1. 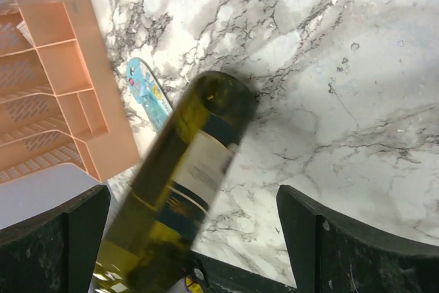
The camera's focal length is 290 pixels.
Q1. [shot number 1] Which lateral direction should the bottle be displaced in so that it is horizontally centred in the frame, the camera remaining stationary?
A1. right

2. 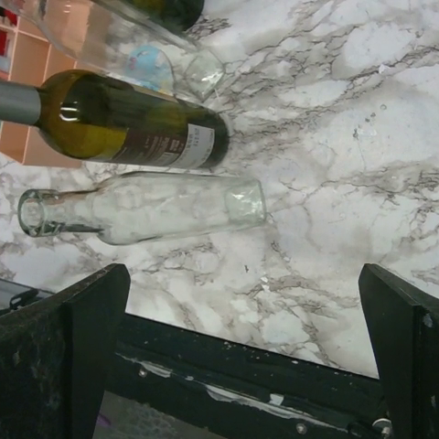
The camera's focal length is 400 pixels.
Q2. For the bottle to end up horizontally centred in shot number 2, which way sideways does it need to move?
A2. right

